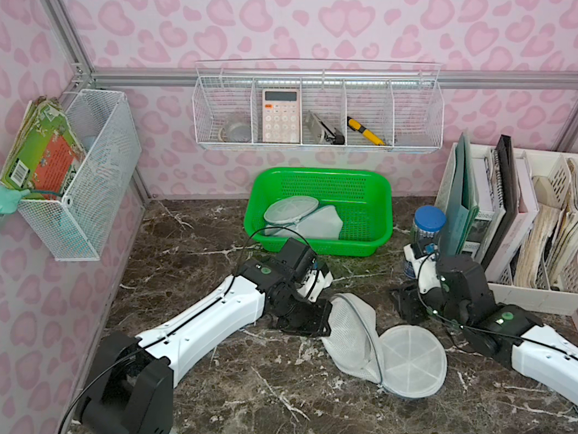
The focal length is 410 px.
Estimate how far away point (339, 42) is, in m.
0.930
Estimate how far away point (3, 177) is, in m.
0.650
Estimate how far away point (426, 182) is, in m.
1.247
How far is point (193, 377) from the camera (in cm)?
89.2
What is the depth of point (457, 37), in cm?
92.3
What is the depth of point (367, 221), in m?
1.164
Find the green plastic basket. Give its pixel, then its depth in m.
(340, 210), 1.197 m
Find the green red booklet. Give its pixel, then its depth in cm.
(45, 155), 74.8 cm
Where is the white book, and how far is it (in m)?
(525, 184), 0.890 m
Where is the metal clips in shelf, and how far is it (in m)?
(322, 132), 0.909 m
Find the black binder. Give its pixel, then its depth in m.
(506, 159), 0.865 m
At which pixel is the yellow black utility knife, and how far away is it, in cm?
(353, 124), 100.8 cm
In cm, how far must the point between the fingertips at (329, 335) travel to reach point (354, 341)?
6.5
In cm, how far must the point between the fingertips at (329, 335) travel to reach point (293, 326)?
11.5
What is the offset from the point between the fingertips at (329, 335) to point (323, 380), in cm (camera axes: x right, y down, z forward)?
-1.1, 11.2, 5.8
